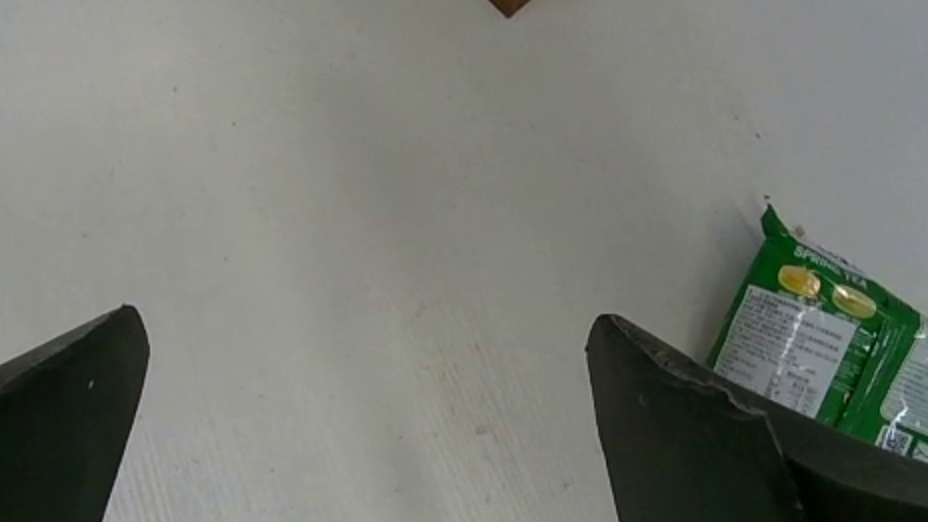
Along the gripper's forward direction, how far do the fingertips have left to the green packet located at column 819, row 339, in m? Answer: 0.103 m
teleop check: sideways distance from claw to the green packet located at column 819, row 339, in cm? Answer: 18.9 cm to the right
